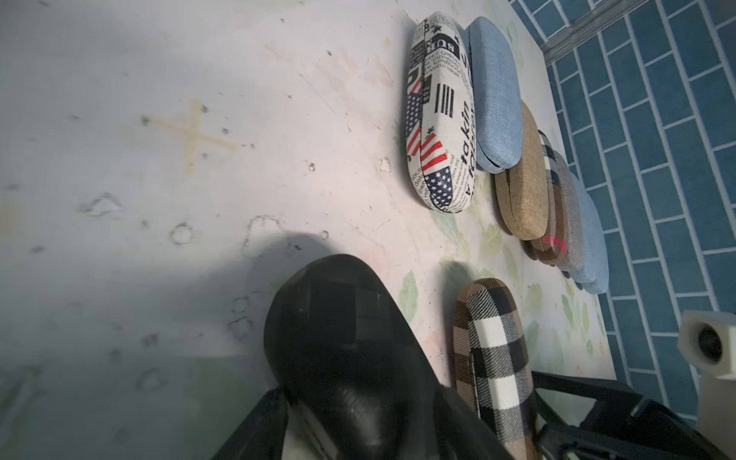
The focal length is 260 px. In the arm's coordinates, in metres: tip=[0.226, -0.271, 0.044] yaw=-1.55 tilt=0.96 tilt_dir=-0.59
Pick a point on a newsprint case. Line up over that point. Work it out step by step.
Newsprint case: at (440, 116)
Going straight down, the gripper lands at: (359, 392)
Gap right in the picture ≈ 0.063 m
Gap up in the picture ≈ 0.143 m
Picture right, in the arm's axes = (cos(yaw), sin(yaw)) = (cos(-1.55), sin(-1.55)) = (0.021, -1.000)
Picture up, in the arm's axes = (-sin(yaw), cos(yaw)) = (1.000, 0.021)
Move = gap right × picture right + gap up × picture up = 0.063 × (0.021, -1.000) + 0.143 × (1.000, 0.021) = (0.144, -0.060) m
Goal = tip + move = (0.226, -0.271) + (0.144, -0.060) = (0.370, -0.331) m
Distance to move = √(0.144² + (-0.060)²) = 0.156 m
Already lined up (within 0.02 m)? 0.156 ≥ 0.02, so no
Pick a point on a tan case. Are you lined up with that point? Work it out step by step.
Tan case: at (523, 180)
Going straight down, the gripper lands at: (359, 392)
Gap right in the picture ≈ 0.199 m
Gap up in the picture ≈ 0.146 m
Picture right, in the arm's axes = (cos(yaw), sin(yaw)) = (cos(-1.55), sin(-1.55)) = (0.021, -1.000)
Picture up, in the arm's axes = (-sin(yaw), cos(yaw)) = (1.000, 0.021)
Move = gap right × picture right + gap up × picture up = 0.199 × (0.021, -1.000) + 0.146 × (1.000, 0.021) = (0.150, -0.196) m
Goal = tip + move = (0.226, -0.271) + (0.150, -0.196) = (0.376, -0.467) m
Distance to move = √(0.150² + (-0.196)²) = 0.247 m
Lined up (within 0.02 m)? 0.247 ≥ 0.02, so no
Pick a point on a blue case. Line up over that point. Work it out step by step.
Blue case: at (495, 94)
Going straight down, the gripper lands at: (359, 392)
Gap right in the picture ≈ 0.149 m
Gap up in the picture ≈ 0.207 m
Picture right, in the arm's axes = (cos(yaw), sin(yaw)) = (cos(-1.55), sin(-1.55)) = (0.021, -1.000)
Picture up, in the arm's axes = (-sin(yaw), cos(yaw)) = (1.000, 0.021)
Move = gap right × picture right + gap up × picture up = 0.149 × (0.021, -1.000) + 0.207 × (1.000, 0.021) = (0.210, -0.145) m
Goal = tip + move = (0.226, -0.271) + (0.210, -0.145) = (0.436, -0.416) m
Distance to move = √(0.210² + (-0.145)²) = 0.255 m
Already lined up (within 0.02 m)? 0.255 ≥ 0.02, so no
